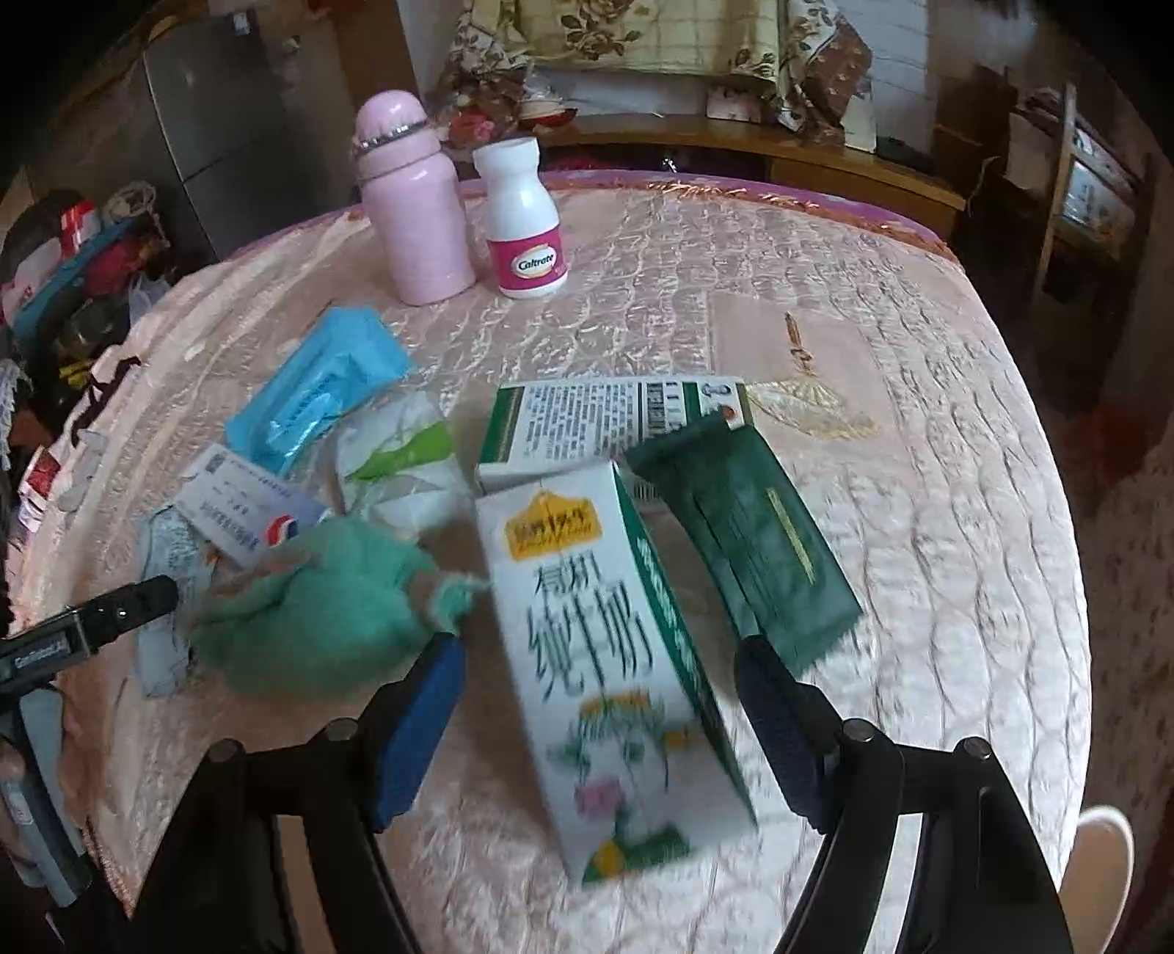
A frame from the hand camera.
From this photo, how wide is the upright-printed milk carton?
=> approx. 4.6 centimeters
